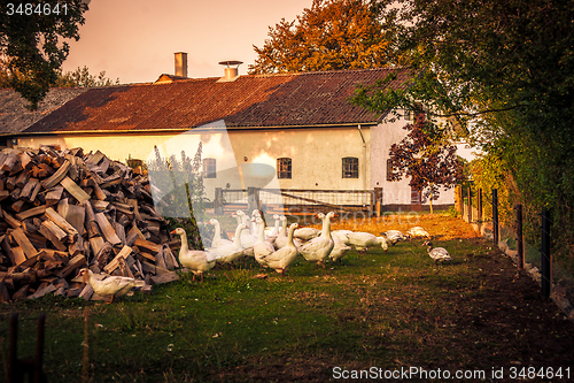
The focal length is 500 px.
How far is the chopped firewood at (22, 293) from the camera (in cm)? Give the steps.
Endpoints: (12, 299), (29, 285)
Real size ≈ 36.6 cm
Apparent size = √((29 - 12)² + (299 - 285)²) = 22 px
Distance from the camera = focal length · real size / apparent size = 500 · 36.6 / 22 = 831.8 cm
